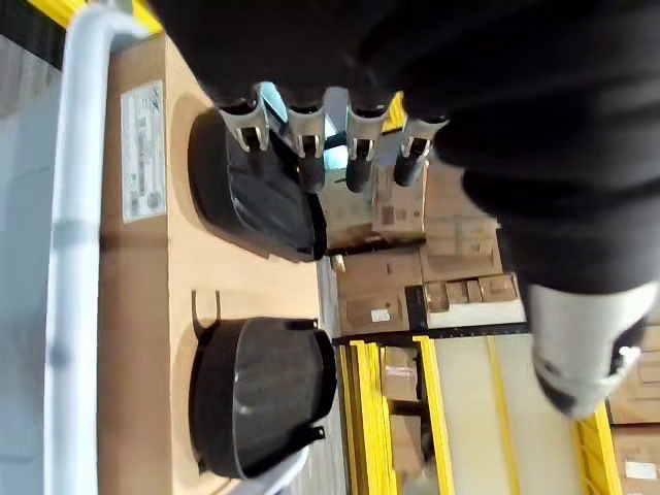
depth at the spot at (191, 17) - 6.6 centimeters
depth at the spot at (350, 319) - 192.4 centimeters
depth at the spot at (564, 179) - 6.3 centimeters
depth at the spot at (264, 420) - 38.1 centimeters
depth at the spot at (136, 208) - 30.9 centimeters
depth at the spot at (612, 293) - 7.6 centimeters
depth to the spot at (437, 272) - 180.2 centimeters
